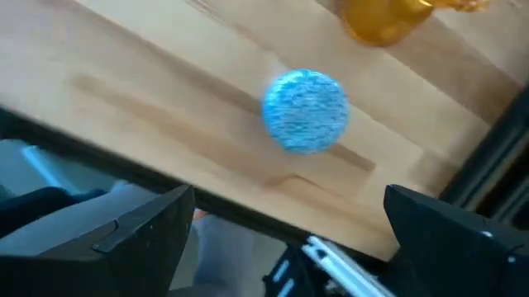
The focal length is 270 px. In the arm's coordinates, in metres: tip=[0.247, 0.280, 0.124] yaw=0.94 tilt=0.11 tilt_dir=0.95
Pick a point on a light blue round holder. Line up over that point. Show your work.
Light blue round holder: at (305, 110)
Going straight down, the gripper lands at: (271, 130)
Gap right in the image ≈ 0.024 m
Gap up in the image ≈ 0.014 m
Image right, in the arm's axes = (cos(yaw), sin(yaw)) = (cos(0.94), sin(0.94)) = (0.590, 0.808)
Image up, in the arm's axes = (-sin(yaw), cos(yaw)) = (-0.808, 0.590)
Move = gap right × image right + gap up × image up = 0.024 × (0.590, 0.808) + 0.014 × (-0.808, 0.590) = (0.003, 0.028) m
Target = tip + move = (0.247, 0.280) + (0.003, 0.028) = (0.250, 0.308) m
Distance to move = √(0.003² + 0.028²) = 0.028 m
Lined up before moving (within 0.02 m)? 0.028 ≥ 0.02, so no
